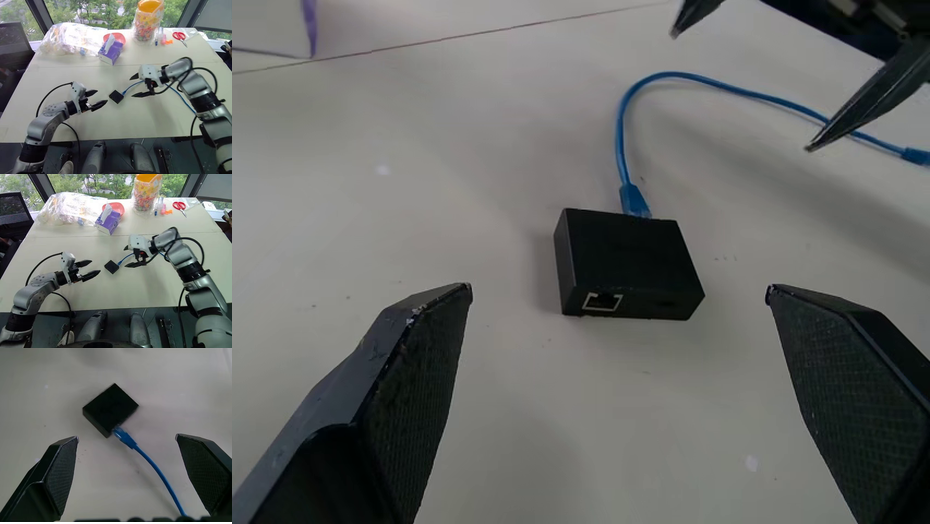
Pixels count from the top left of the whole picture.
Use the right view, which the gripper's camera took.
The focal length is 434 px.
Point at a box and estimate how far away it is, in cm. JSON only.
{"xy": [625, 263], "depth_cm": 16.9}
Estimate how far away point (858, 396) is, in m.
0.070
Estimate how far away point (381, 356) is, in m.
0.065
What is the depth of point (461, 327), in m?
0.095
